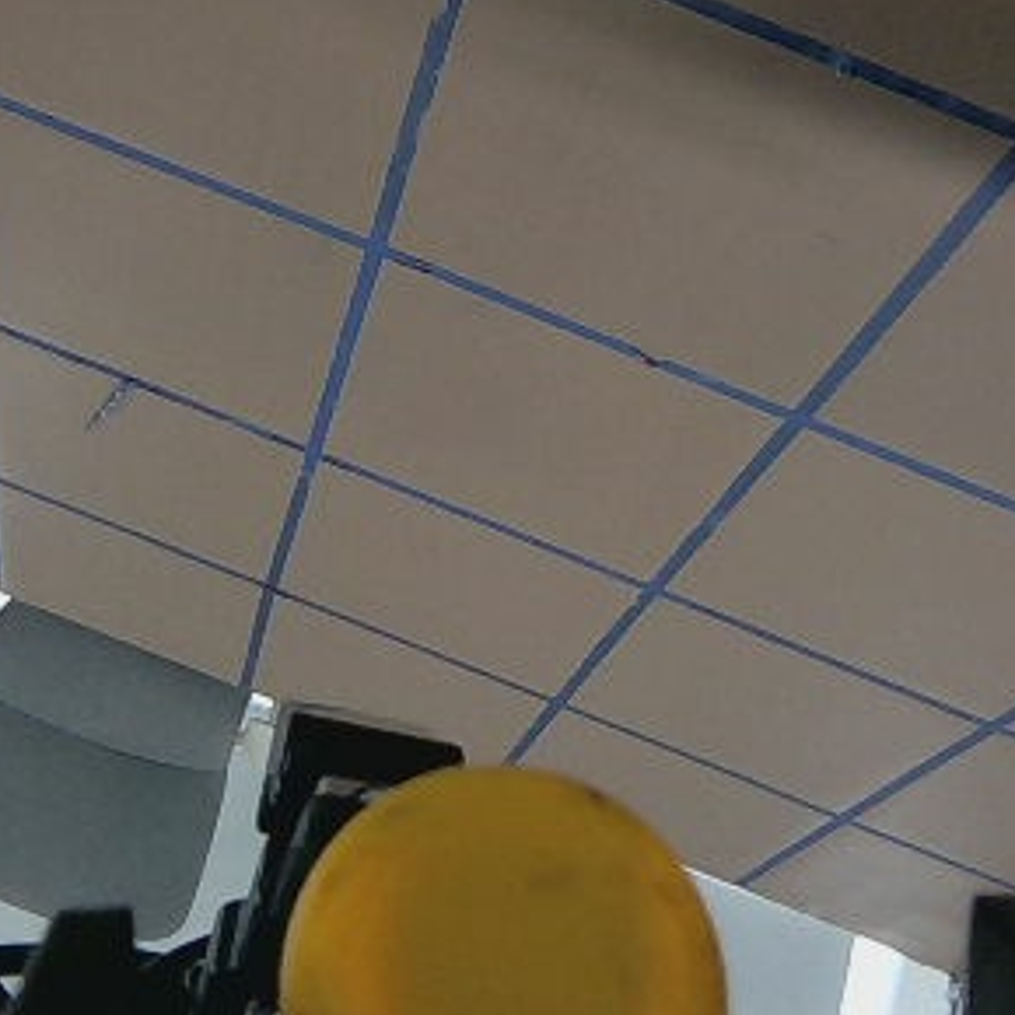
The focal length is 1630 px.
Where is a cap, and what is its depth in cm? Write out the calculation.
Position in the image: (505, 985)
Edge pixels: (278, 992), (729, 992)
Apparent size = 729 - 278 = 451 px
True size: about 4.1 cm
Depth = focal length * true size / apparent size = 1630 * 4.1 / 451 = 14.8 cm
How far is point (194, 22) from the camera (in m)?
0.752
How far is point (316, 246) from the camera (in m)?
0.869
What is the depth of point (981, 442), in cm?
81.9
